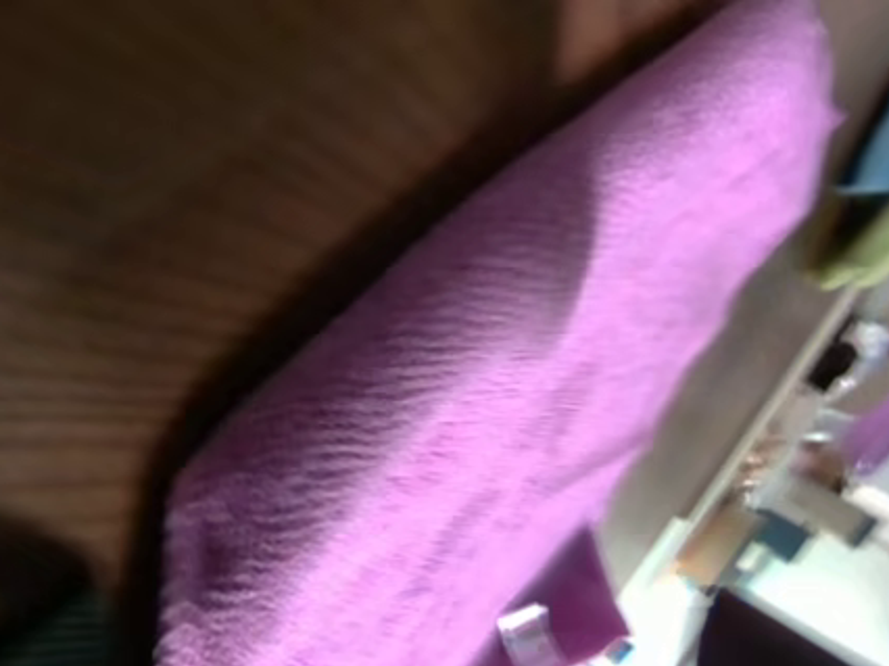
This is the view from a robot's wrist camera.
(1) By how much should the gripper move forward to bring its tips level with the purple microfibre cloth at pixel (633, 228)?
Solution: 5.5 centimetres
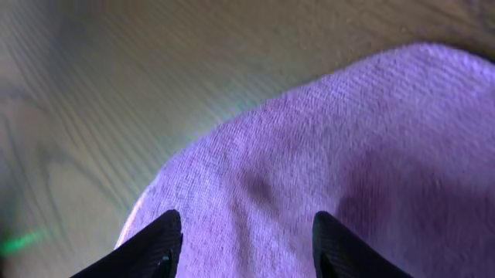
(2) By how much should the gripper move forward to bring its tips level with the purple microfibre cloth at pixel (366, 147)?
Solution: 1.4 centimetres
